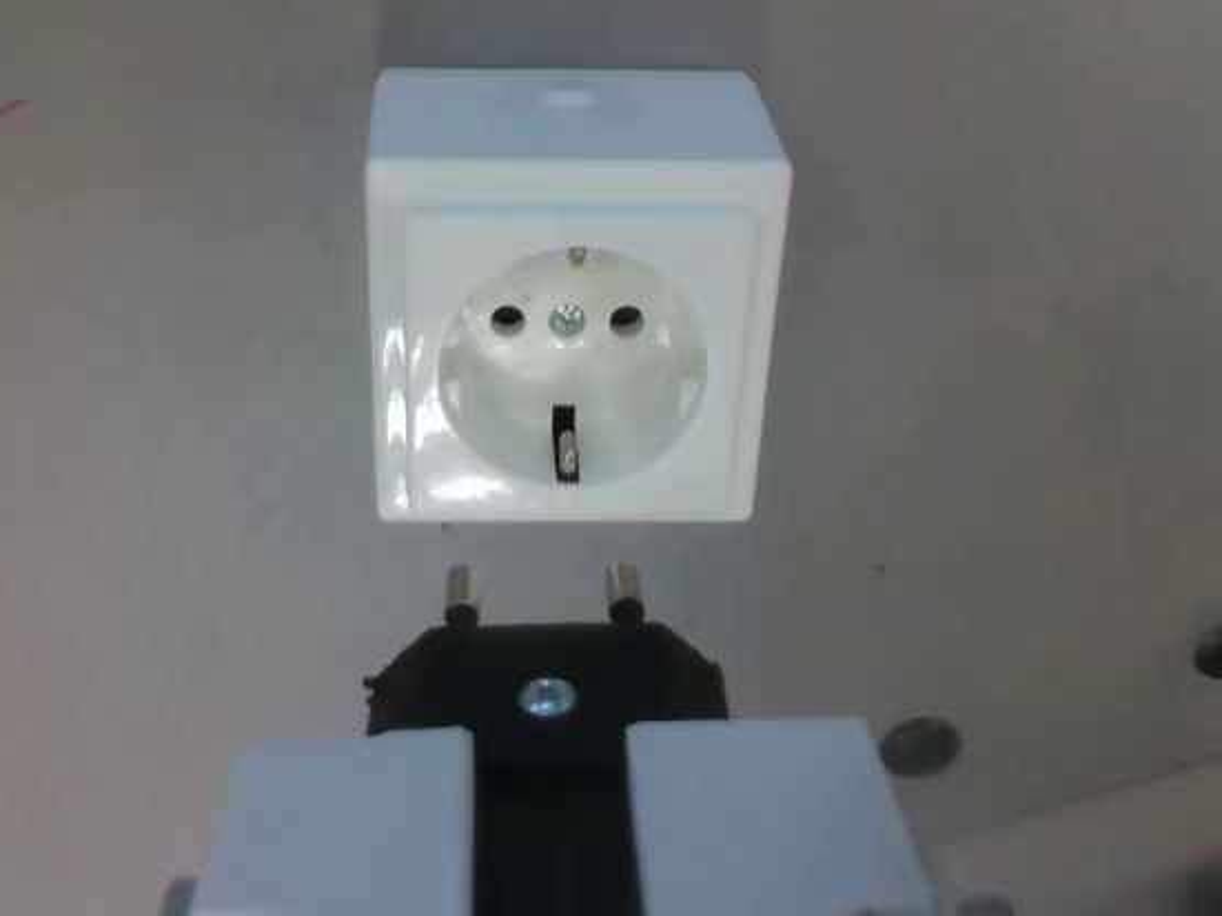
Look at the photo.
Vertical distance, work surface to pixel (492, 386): 4 centimetres.
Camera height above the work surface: 23 centimetres.
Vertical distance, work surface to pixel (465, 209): 5 centimetres.
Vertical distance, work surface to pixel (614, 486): 5 centimetres.
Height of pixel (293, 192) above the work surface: 0 centimetres.
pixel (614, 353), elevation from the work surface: 4 centimetres.
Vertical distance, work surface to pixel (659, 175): 5 centimetres.
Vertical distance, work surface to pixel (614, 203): 5 centimetres.
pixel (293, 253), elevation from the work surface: 0 centimetres.
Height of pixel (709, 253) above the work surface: 5 centimetres.
